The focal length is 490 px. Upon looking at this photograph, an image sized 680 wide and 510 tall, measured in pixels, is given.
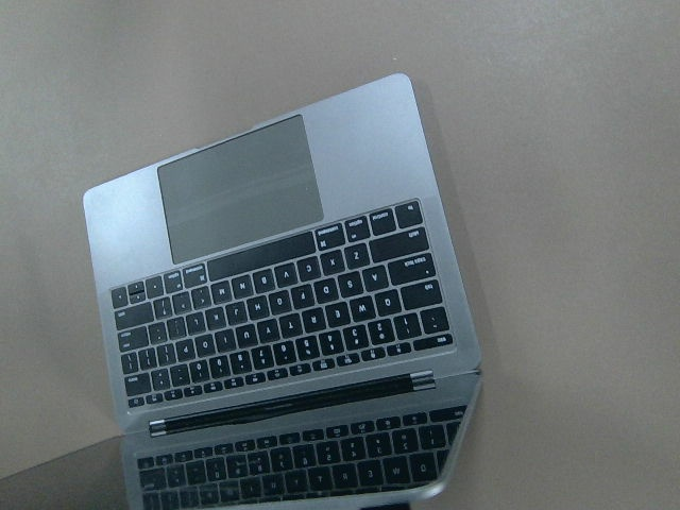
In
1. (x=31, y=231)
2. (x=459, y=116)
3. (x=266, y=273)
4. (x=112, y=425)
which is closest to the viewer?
(x=459, y=116)

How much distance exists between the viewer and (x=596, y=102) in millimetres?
316

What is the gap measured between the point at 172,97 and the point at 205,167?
77 mm

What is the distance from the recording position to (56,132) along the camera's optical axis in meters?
0.467

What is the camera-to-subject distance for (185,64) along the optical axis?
16.63 inches

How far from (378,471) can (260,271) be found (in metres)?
0.192

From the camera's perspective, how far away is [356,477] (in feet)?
0.749

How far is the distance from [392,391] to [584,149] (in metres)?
0.205

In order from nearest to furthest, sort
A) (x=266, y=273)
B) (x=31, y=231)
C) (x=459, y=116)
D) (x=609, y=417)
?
1. (x=609, y=417)
2. (x=459, y=116)
3. (x=266, y=273)
4. (x=31, y=231)

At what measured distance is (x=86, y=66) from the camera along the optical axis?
0.459 metres

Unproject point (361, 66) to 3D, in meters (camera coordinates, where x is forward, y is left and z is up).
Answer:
(0.370, -0.016, 0.141)

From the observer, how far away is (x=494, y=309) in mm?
329

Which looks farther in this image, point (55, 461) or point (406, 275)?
point (55, 461)

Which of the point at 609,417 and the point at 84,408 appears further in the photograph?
the point at 84,408

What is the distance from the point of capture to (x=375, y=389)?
0.345 m

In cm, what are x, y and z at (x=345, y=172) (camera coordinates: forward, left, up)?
(36.2, -0.4, 6.0)

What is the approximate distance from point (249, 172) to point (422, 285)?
16.3 cm

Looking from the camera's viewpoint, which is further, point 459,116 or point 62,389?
point 62,389

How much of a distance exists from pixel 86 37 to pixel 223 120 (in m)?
0.180

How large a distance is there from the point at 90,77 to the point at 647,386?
1.681 ft

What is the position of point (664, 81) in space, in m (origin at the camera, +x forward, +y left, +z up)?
(0.304, -0.202, 0.107)

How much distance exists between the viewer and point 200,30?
0.419 m

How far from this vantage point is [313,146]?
372 millimetres
